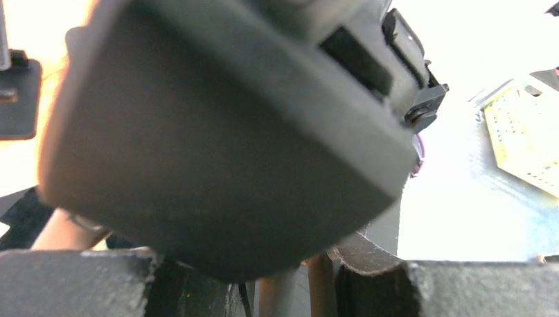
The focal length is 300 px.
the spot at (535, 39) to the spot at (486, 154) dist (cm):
29
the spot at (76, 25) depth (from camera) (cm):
43
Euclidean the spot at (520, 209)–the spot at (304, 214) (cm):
71
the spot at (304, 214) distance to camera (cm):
5
